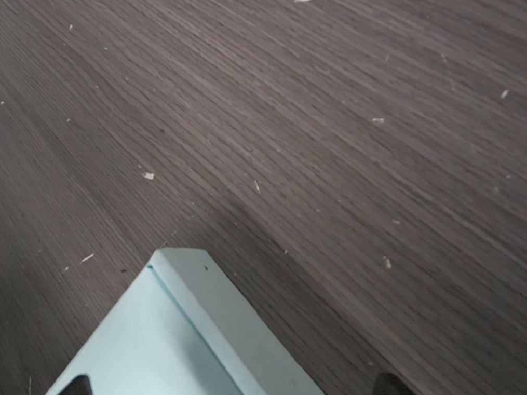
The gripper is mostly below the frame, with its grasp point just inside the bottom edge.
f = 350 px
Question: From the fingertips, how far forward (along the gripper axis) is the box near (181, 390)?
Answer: 1.5 centimeters

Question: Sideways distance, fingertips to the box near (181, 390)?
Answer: Left by 1.7 centimeters

